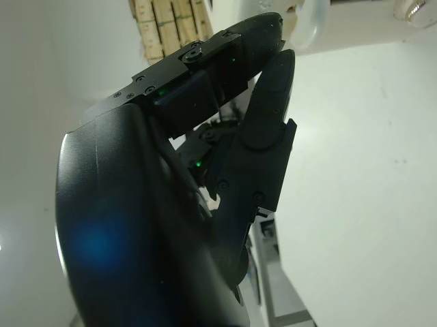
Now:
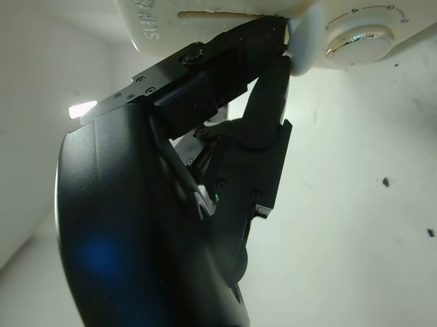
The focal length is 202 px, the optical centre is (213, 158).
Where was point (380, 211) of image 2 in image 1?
out of view
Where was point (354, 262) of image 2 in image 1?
out of view
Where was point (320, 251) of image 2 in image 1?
out of view
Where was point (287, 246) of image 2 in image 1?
[420, 194]
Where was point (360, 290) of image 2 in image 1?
out of view
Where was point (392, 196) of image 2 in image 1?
out of view
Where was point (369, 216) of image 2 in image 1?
out of view
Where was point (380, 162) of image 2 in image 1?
out of view
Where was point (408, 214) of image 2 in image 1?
out of view
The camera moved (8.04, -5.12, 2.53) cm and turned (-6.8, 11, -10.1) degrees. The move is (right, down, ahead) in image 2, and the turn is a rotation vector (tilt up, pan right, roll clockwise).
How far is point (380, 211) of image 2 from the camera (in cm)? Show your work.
Match in image 1: out of view, so can't triangulate
Depth ≈ 13.1 cm
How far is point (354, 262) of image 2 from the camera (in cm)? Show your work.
Match in image 1: out of view, so can't triangulate
Depth ≈ 15.0 cm
